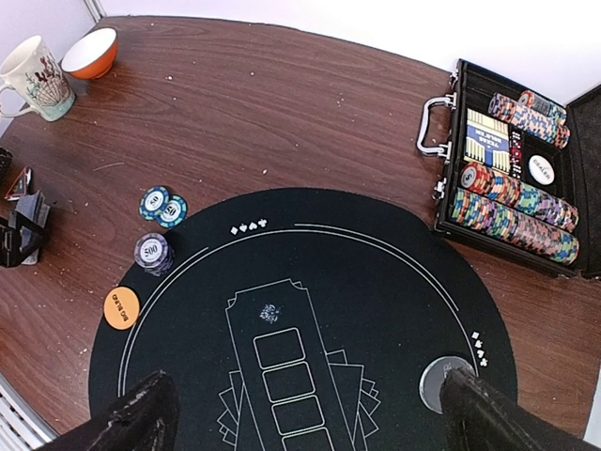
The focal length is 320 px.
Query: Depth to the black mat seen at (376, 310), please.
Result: It's about 12.2 in away.
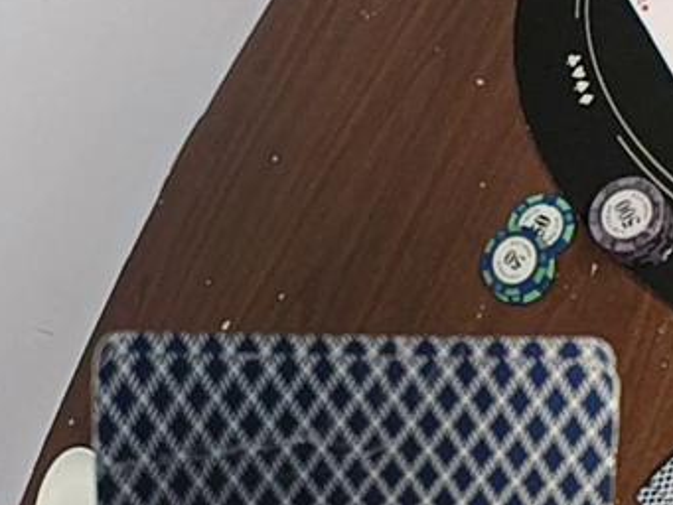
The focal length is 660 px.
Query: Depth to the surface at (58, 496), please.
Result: It's about 18.5 in away.
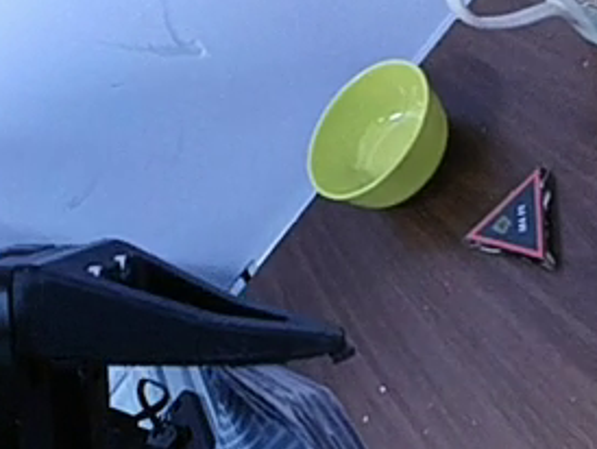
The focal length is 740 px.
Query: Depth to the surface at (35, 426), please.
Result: It's about 6.6 in away.
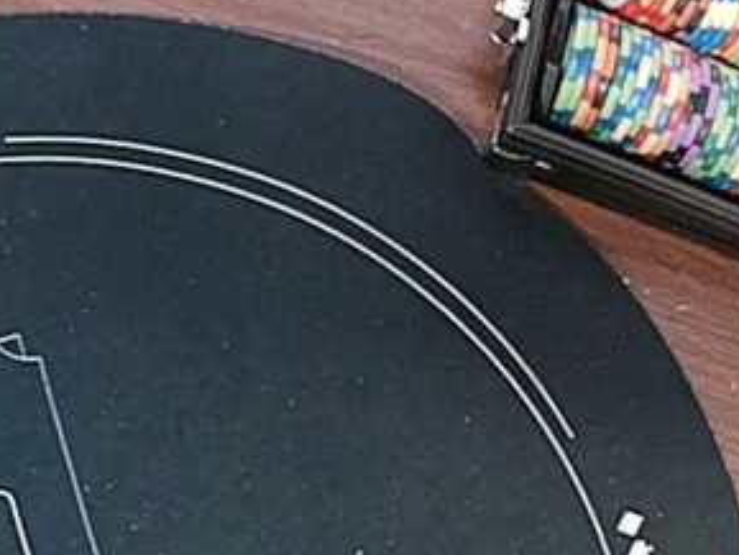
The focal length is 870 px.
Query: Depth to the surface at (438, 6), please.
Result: It's about 11.5 in away.
